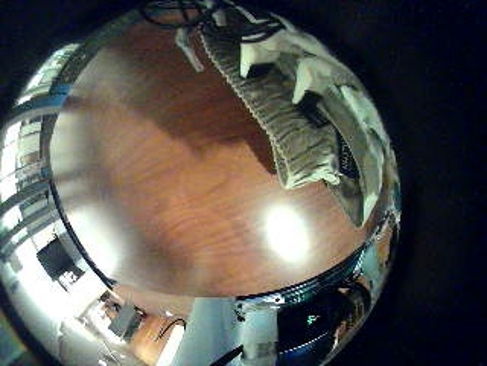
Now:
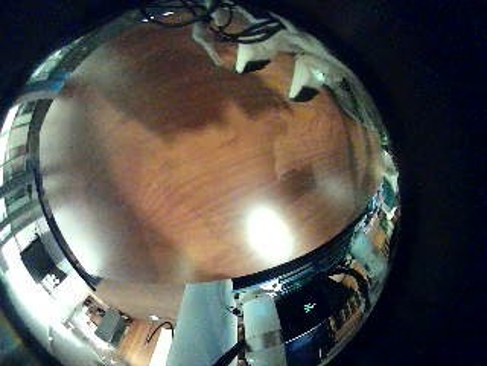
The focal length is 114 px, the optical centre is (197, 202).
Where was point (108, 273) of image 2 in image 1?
[123, 277]
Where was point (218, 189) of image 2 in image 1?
[211, 227]
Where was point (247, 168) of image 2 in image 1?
[240, 209]
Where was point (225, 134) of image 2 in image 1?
[216, 174]
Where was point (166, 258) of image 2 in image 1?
[171, 274]
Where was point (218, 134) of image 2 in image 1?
[208, 175]
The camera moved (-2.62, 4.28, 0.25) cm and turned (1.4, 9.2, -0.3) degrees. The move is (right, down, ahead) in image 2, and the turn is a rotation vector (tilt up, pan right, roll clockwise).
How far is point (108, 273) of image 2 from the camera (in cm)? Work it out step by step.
In image 1: (123, 277)
Lens distortion: too large to triangulate
Depth by eye ≈ 21.7 cm
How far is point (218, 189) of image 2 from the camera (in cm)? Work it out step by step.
In image 1: (211, 227)
Lens distortion: small
With the camera's turn undone = (211, 227) rotated by (-1.4, -9.2, 0.3) degrees = (193, 230)
Shift in y = 230 − 189 = 41 px
Pixels from centre = 230 − 202 = 28 px
Depth = (focal length × move down − pixels from centre × move ahead) / shift = (114 × 4.28 − 28 × 0.25) / 41 = (487.92 − 7) / 41 = 480.92 / 41 = 11.7 cm
